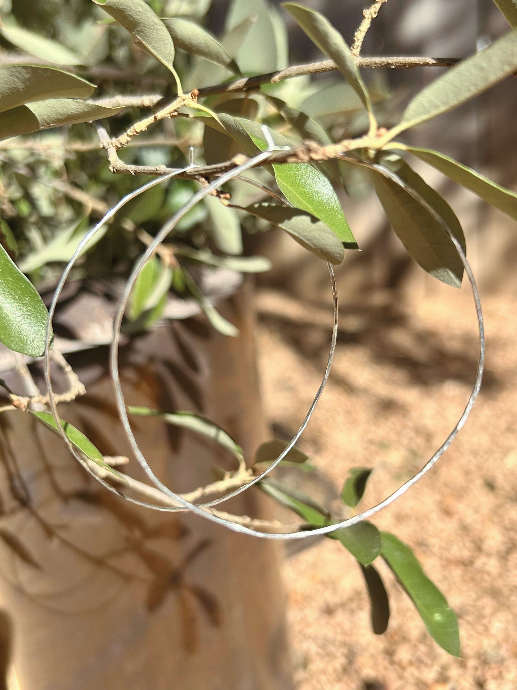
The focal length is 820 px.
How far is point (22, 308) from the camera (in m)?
0.138
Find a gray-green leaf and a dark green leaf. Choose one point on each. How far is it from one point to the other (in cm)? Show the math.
Gray-green leaf: pixel (421, 227), depth ~ 14.5 cm
Dark green leaf: pixel (305, 186), depth ~ 13.9 cm
Difference in the image plane ~ 2.2 cm
Depth difference = 14.5 - 13.9 = 0.6 cm
Distance = sqrt(difference in the image plane**2 + depth difference**2) = sqrt(2.2**2 + 0.6**2) = 2.3 cm
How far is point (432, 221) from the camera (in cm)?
14.4
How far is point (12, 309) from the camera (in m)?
0.138
